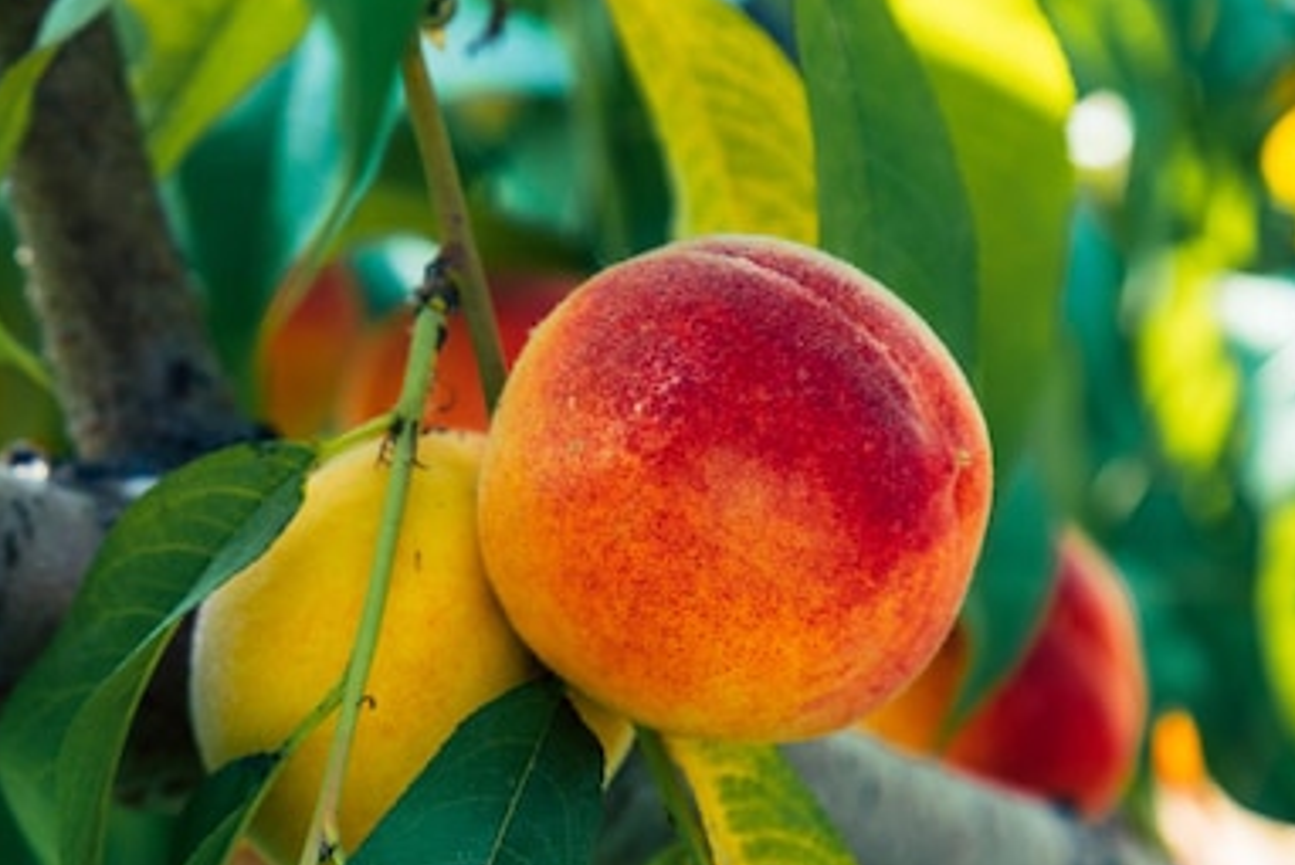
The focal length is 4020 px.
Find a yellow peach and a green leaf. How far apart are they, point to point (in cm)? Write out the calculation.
Yellow peach: at (316, 632), depth ~ 54.7 cm
Green leaf: at (113, 683), depth ~ 52.3 cm
Difference in the image plane ~ 2.6 cm
Depth difference = 54.7 - 52.3 = 2.4 cm
Distance = sqrt(difference in the image plane**2 + depth difference**2) = sqrt(2.6**2 + 2.4**2) = 3.5 cm
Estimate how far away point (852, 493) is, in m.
0.524
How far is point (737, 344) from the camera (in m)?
0.528
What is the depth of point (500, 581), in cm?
54.3
